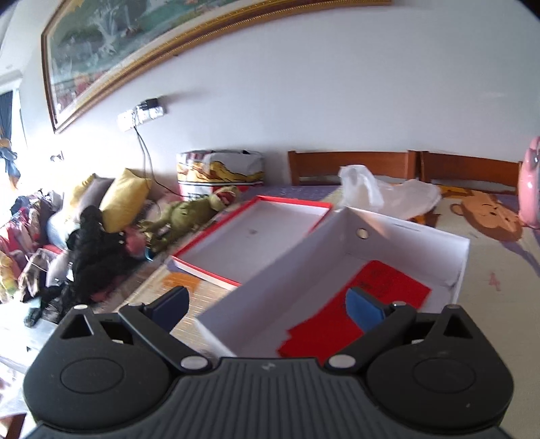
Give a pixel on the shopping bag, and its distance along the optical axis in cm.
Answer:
(387,194), 51.9 cm

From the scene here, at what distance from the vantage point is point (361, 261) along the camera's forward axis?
15.83 inches

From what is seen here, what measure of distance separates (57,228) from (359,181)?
1979 millimetres

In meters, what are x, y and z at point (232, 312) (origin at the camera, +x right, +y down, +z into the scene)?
(-0.041, 0.094, 0.273)

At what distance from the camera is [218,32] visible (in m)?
0.665

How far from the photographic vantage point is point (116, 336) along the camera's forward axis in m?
0.082

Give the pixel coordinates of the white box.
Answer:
(354, 270)

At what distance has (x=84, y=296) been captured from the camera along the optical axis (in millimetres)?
789

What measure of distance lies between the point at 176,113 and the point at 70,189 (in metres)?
1.145

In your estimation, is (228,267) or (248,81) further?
(248,81)

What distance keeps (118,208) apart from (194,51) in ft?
2.492

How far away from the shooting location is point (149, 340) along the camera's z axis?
0.231 ft

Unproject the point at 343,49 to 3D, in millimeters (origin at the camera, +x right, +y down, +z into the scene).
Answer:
(226, -540, 591)

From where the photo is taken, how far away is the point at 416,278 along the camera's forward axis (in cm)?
33.9

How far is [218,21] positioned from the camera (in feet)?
2.076

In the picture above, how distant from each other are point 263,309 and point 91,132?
5.087 ft

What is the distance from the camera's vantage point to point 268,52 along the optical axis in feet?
2.224

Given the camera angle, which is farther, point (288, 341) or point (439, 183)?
point (439, 183)

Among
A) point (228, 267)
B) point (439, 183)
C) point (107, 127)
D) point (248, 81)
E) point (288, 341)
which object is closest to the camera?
point (288, 341)
